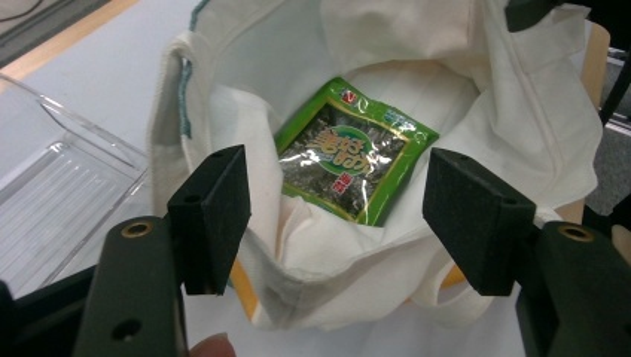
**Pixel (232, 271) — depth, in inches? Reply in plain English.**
The distance from the camera to pixel (232, 271) is 6.7in.

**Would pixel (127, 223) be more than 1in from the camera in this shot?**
Yes.

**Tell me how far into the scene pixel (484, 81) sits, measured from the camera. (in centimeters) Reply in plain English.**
Along the camera's viewing axis, pixel (484, 81) is 30.0cm out.

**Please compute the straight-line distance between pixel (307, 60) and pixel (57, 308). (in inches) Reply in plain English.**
The distance separating pixel (307, 60) and pixel (57, 308) is roughly 10.7in.

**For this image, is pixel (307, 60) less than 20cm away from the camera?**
No.

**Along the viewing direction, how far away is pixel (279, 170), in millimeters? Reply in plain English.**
Measured from the camera, pixel (279, 170) is 187mm away.

